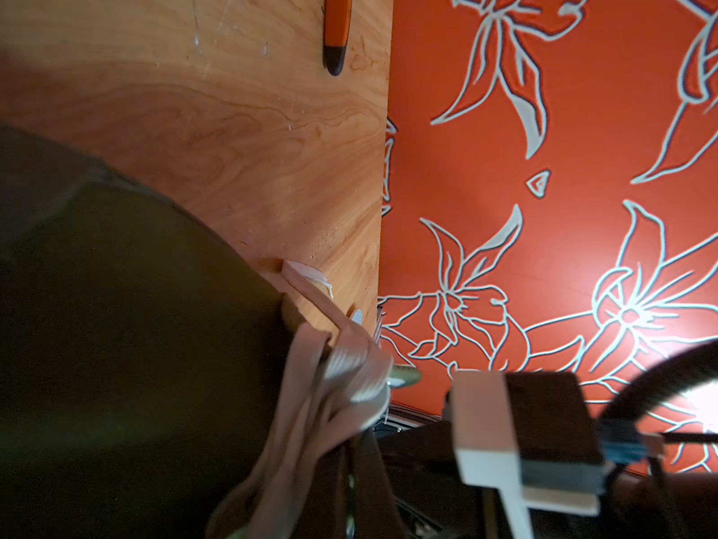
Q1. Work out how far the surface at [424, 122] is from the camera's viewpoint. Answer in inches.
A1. Approx. 20.6 in.

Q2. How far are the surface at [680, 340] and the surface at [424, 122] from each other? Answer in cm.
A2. Approx. 57.2 cm.

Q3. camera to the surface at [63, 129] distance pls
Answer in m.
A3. Approx. 0.080 m.

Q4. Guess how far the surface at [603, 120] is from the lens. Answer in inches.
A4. Approx. 17.9 in.

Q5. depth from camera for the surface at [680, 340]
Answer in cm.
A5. Approx. 54.7 cm.

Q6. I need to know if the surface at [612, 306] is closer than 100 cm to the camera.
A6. Yes.

